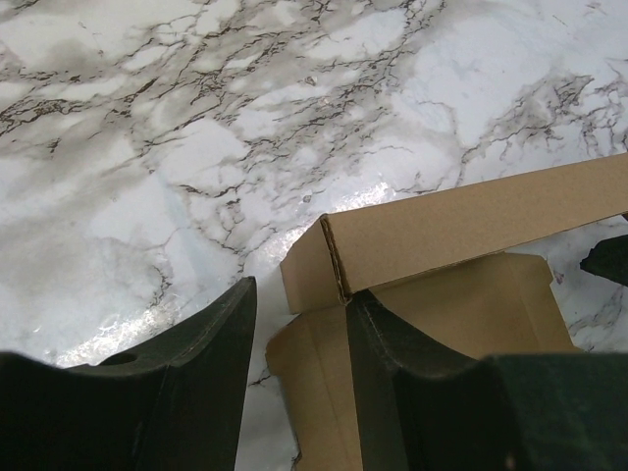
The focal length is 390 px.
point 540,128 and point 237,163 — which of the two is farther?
point 540,128

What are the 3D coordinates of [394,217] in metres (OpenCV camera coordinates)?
(0.023, -0.007, 0.114)

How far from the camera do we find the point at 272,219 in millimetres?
192

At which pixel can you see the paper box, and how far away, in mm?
[442, 236], 114 mm

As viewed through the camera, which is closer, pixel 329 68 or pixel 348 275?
pixel 348 275

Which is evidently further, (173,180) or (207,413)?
(173,180)

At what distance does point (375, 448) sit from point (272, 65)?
197 millimetres

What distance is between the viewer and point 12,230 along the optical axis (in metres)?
0.164

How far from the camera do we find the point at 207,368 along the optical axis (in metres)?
0.080

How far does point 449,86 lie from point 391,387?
0.225m

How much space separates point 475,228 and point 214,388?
86mm

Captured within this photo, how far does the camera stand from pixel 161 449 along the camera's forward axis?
2.47 inches

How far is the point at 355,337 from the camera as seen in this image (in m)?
0.108

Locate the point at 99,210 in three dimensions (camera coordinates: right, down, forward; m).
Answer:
(-0.099, -0.014, 0.174)

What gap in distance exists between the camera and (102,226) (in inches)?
6.79

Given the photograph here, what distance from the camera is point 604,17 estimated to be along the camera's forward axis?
288 mm

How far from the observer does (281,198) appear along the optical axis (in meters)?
0.195

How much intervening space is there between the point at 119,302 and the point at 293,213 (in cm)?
9.0
